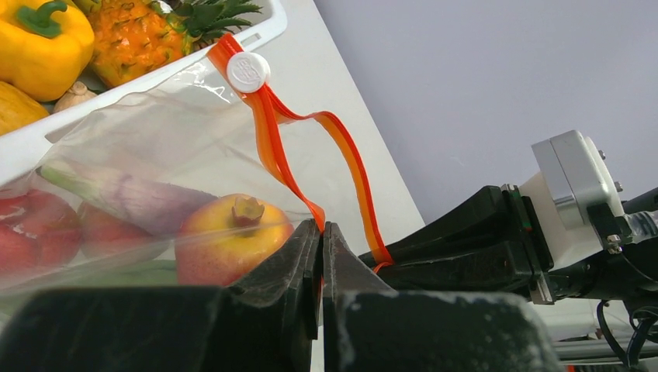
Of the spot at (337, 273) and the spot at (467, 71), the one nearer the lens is the spot at (337, 273).
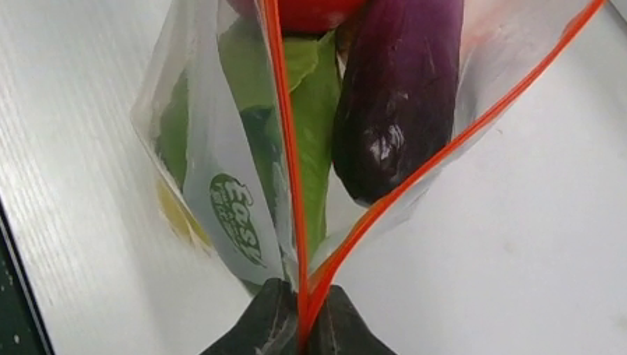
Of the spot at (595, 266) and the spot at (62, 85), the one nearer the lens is the spot at (62, 85).
